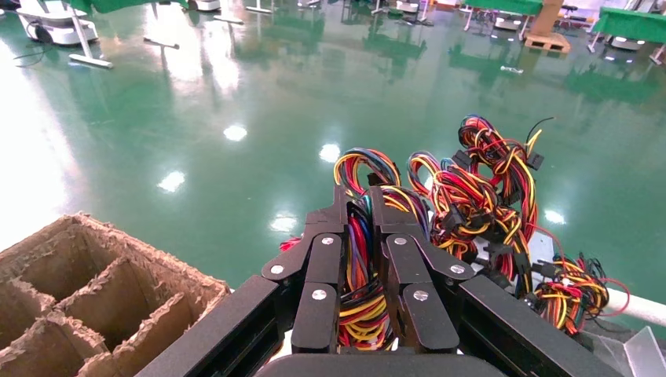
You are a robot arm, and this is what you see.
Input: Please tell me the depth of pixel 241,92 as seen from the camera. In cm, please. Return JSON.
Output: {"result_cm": 305.8}
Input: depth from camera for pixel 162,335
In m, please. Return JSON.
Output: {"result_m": 0.383}
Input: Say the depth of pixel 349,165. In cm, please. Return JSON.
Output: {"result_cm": 41.9}
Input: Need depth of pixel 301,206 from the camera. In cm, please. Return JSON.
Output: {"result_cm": 194.5}
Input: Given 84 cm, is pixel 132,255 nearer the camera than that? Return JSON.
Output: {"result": true}
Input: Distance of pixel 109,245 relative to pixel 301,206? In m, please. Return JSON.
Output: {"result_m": 1.510}
